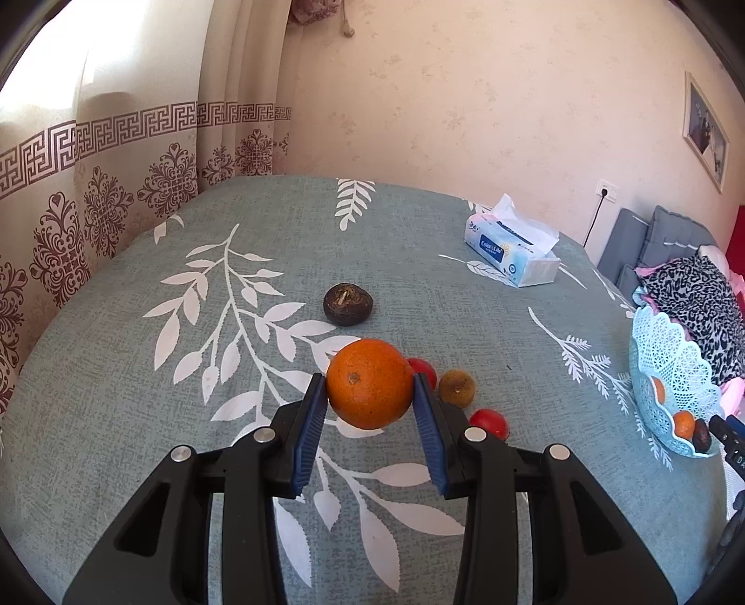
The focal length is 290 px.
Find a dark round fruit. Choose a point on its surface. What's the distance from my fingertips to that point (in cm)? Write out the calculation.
Where the fingertips would meet: pixel (368, 382), depth ~ 13.1 cm
Dark round fruit: pixel (348, 305), depth ~ 22.6 cm
Ahead = object depth - fingertip depth = 22.6 - 13.1 = 9.5 cm
Right of the fingertips ~ -1.6 cm
Down from the fingertips ~ -3.6 cm
Total distance = sqrt(ahead**2 + right**2 + down**2) = sqrt(9.5**2 + (-1.6)**2 + (-3.6)**2) = 10.3 cm
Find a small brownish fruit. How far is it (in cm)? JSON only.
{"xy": [459, 386], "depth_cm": 17.7}
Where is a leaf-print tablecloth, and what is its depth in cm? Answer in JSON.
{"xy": [140, 419], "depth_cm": 12.7}
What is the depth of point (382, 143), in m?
0.957
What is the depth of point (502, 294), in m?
0.305
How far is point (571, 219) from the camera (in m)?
1.122
